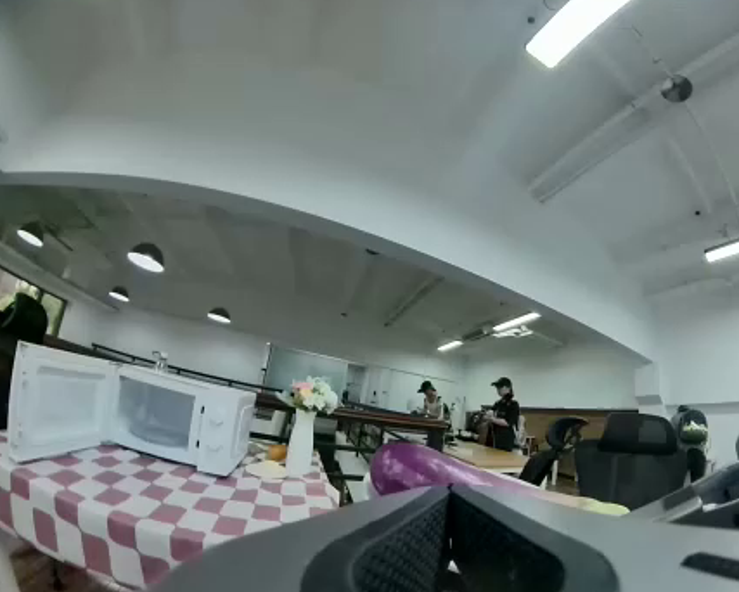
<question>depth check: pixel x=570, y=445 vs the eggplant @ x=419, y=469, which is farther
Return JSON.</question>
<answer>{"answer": "pixel x=570, y=445"}</answer>
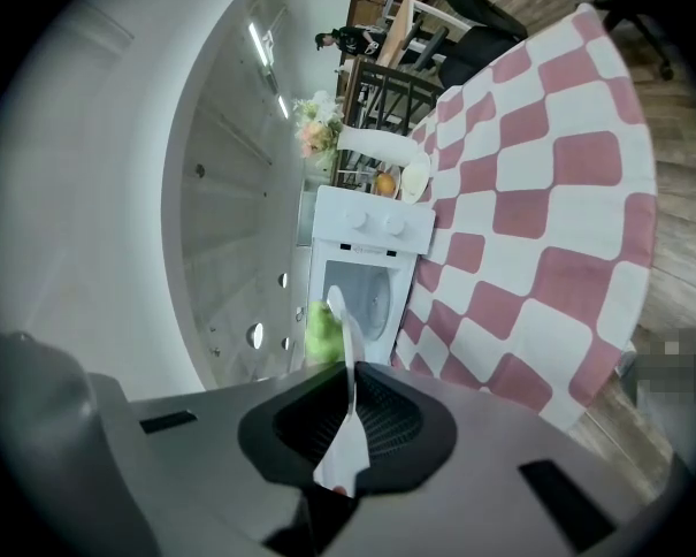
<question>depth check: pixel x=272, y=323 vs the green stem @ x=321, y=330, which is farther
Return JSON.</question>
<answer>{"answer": "pixel x=272, y=323"}</answer>
